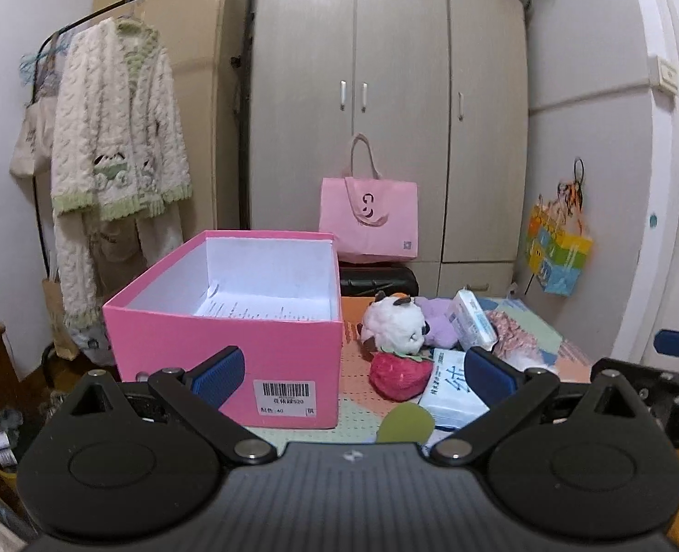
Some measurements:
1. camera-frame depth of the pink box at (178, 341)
About 24.6 centimetres.
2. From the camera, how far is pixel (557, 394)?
About 8.1 centimetres.
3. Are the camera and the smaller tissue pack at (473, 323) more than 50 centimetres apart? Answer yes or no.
No.
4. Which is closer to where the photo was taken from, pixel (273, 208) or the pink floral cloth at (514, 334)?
The pink floral cloth at (514, 334).
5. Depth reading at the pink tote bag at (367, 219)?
About 107.9 centimetres.
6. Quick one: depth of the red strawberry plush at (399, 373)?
About 31.6 centimetres.
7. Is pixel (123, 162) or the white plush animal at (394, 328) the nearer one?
The white plush animal at (394, 328).
